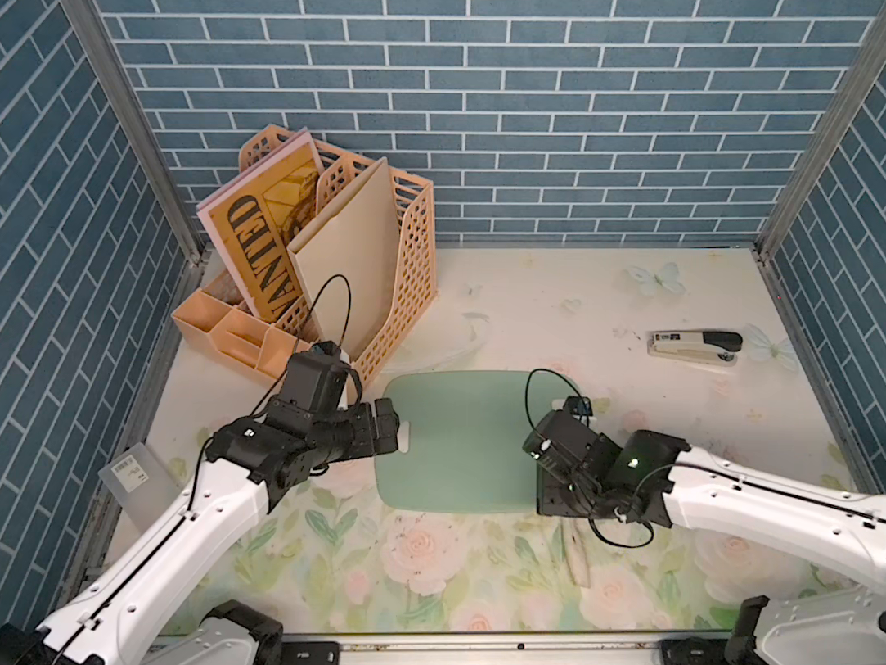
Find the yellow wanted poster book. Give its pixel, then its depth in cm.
(252, 218), 92.4 cm
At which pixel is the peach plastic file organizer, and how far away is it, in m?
(271, 138), 1.048 m
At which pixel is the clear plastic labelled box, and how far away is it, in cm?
(128, 480), 88.6 cm
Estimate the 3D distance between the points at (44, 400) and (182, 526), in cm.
47.8
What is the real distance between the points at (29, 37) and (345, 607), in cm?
86.5
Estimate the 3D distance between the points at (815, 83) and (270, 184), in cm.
90.9
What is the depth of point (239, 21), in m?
0.92
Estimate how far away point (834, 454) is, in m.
0.96
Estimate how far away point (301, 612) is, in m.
0.80
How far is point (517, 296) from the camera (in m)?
1.16
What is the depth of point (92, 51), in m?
0.92
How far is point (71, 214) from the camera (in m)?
0.88
